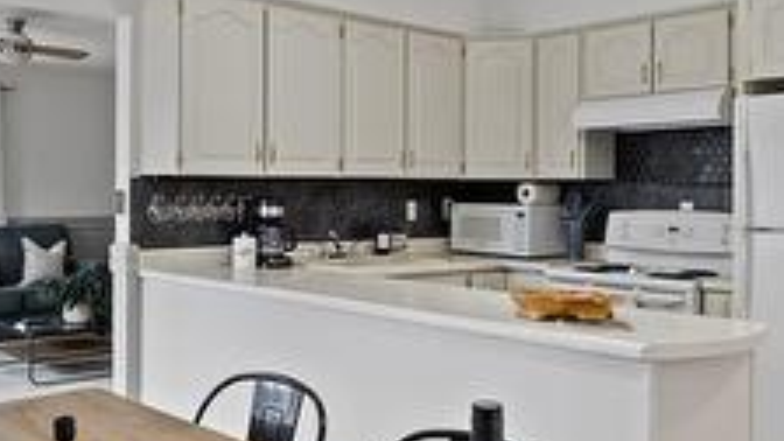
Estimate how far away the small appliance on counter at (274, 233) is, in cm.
427.3
